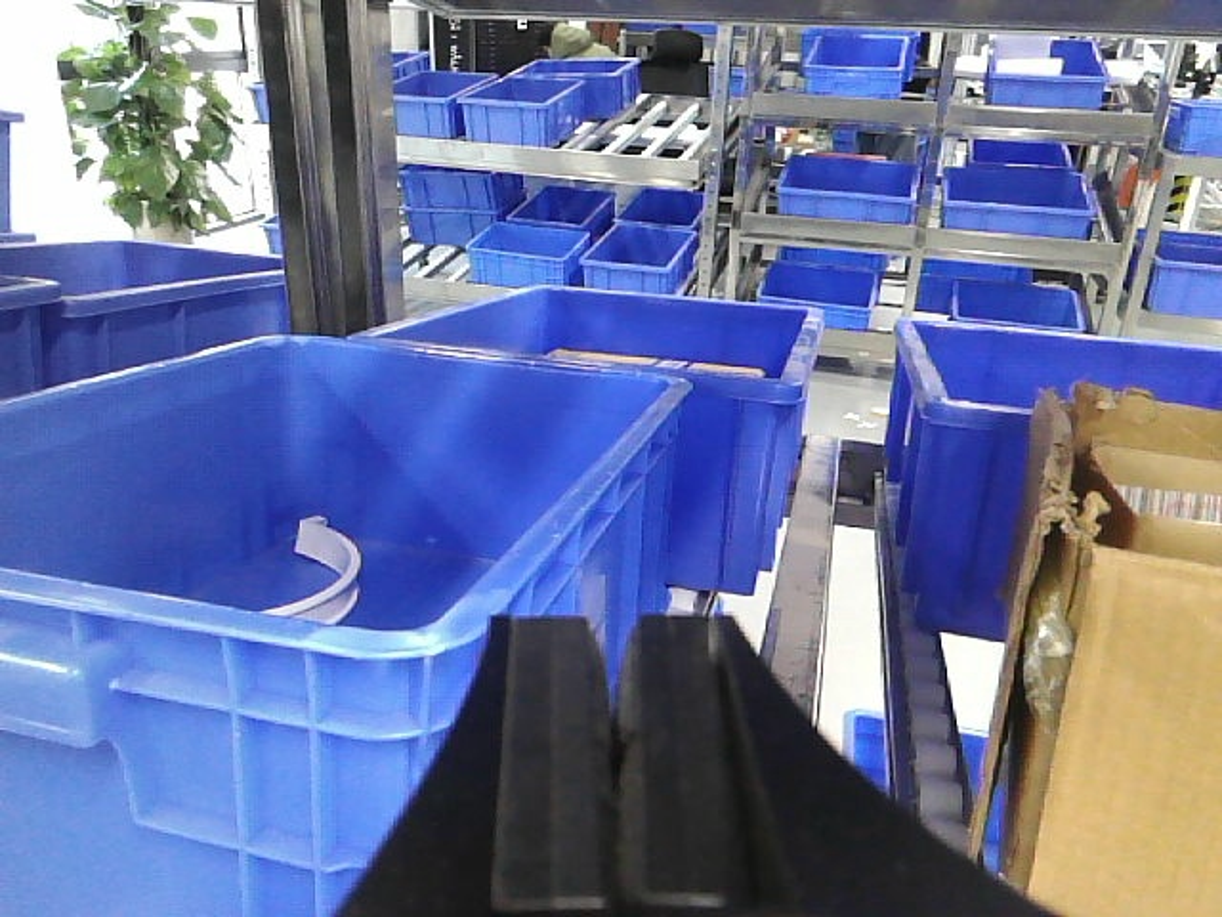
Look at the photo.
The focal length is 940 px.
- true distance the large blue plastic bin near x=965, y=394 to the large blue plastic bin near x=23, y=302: 82.6 centimeters
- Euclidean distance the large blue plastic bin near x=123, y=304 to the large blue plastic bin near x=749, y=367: 60.3 centimeters
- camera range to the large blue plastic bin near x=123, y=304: 79.9 centimeters
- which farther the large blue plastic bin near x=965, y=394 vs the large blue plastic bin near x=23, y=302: The large blue plastic bin near x=965, y=394
